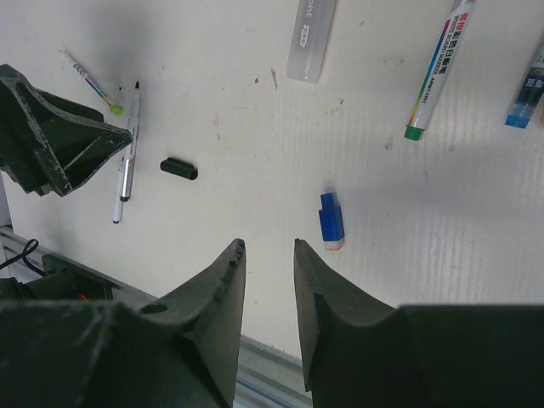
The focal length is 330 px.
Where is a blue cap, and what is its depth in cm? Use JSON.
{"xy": [331, 220], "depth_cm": 23.0}
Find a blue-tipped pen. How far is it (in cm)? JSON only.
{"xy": [526, 88], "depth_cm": 16.0}
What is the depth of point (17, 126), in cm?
23.0
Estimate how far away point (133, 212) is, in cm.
38.5
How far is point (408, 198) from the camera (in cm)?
20.8
